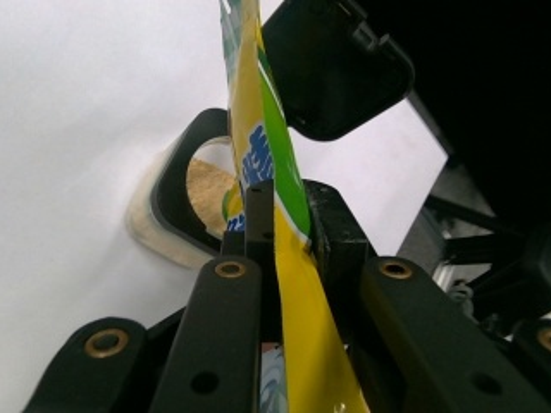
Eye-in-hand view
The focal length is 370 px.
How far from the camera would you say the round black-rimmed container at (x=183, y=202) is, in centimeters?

18.4

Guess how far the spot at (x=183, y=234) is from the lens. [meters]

0.186

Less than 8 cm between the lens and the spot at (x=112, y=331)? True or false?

true

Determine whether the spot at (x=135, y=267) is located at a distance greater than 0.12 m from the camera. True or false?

true

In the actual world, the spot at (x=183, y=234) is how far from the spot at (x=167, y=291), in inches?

3.3

